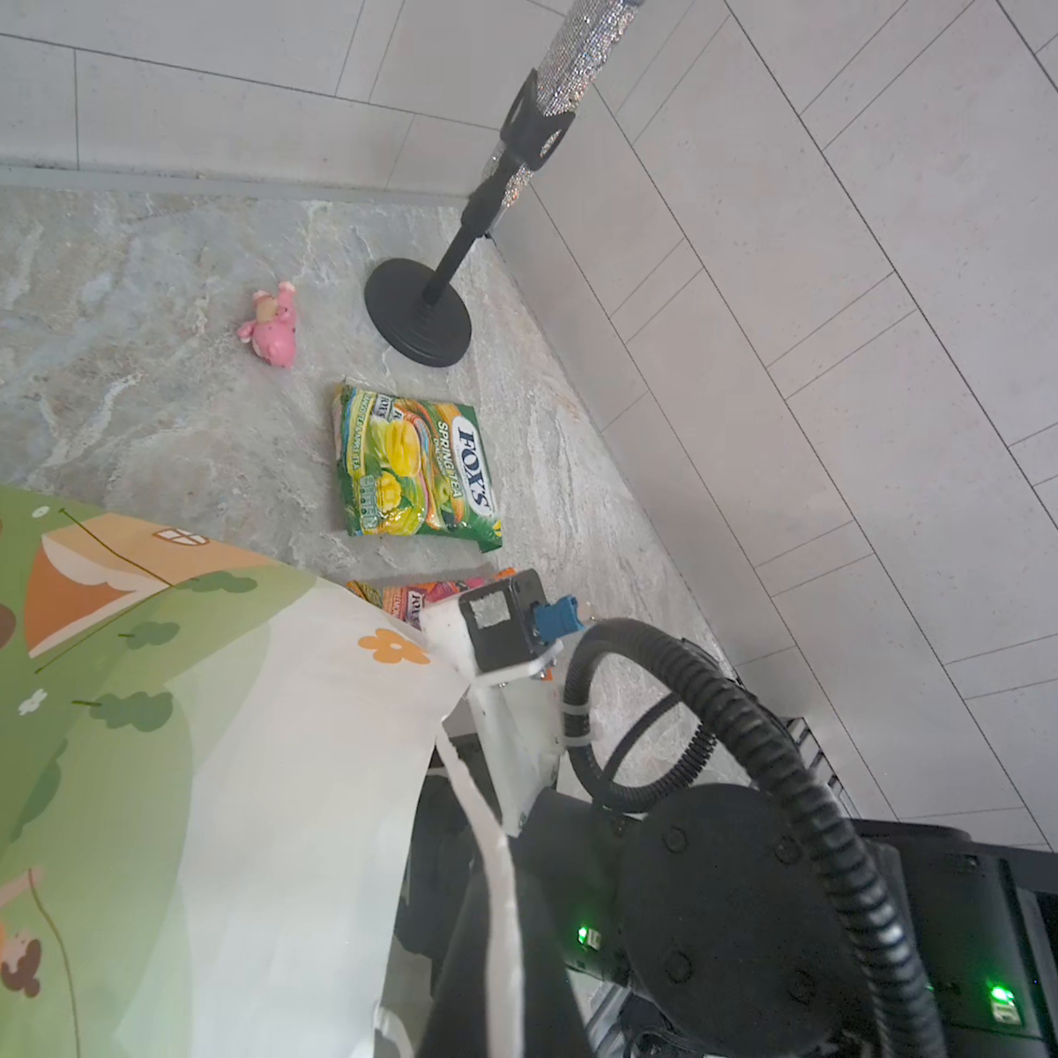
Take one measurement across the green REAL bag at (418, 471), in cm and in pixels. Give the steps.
Physical size: about 11.9 cm
Edge pixels: (410, 535), (427, 401)
Size in the image = sqrt((427 - 410)^2 + (535 - 401)^2) = 135 px
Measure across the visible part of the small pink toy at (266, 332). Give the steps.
Physical size: about 5.3 cm
Edge pixels: (266, 360), (268, 292)
Size in the image = sqrt((268 - 266)^2 + (360 - 292)^2) = 68 px
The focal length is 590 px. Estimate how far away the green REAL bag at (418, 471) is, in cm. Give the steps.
Depth = focal length * physical size / size in the image = 590 * 11.9 / 135 = 52.0 cm
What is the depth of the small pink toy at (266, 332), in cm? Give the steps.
Depth = focal length * physical size / size in the image = 590 * 5.3 / 68 = 46.0 cm
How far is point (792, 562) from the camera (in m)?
0.68
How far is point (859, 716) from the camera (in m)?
0.68
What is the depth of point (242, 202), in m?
0.54
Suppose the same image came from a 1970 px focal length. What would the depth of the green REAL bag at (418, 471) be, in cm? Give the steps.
Depth = focal length * physical size / size in the image = 1970 * 11.9 / 135 = 173.7 cm
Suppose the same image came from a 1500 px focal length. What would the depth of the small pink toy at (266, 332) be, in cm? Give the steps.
Depth = focal length * physical size / size in the image = 1500 * 5.3 / 68 = 116.9 cm
